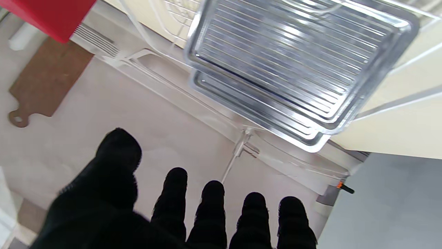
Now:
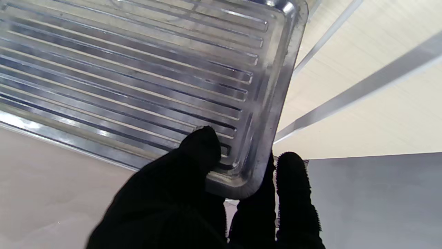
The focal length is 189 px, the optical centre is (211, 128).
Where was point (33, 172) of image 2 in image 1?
[148, 111]
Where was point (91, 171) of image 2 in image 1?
[184, 119]
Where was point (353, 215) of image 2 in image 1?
[400, 215]
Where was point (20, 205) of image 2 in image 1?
[138, 131]
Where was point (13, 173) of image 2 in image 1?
[136, 108]
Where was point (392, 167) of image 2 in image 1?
out of view
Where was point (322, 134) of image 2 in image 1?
[393, 128]
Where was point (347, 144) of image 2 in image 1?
[417, 142]
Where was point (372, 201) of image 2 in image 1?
[425, 208]
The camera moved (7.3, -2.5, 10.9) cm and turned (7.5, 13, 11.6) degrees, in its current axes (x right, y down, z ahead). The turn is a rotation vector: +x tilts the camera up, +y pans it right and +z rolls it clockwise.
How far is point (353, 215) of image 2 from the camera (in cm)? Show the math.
Same point in image 1: (400, 215)
Lens distortion: small
Corrected for the turn = (400, 215) rotated by (-7.5, -13, -11.6) degrees = (349, 196)
Parallax in y = 196 − 215 = -19 px
Pixels from centre = 196 − 128 = 68 px
Depth = (focal length × move down − pixels from centre × move ahead) / parallax = (189 × (-2.5) − 68 × 10.9) / (-19) = (-472.5 − 741.2) / (-19) = -1213.7 / (-19) = 63.9 cm
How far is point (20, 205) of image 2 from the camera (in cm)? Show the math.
Same point in image 1: (138, 131)
Lens distortion: too large to triangulate
Depth ≈ 38.0 cm
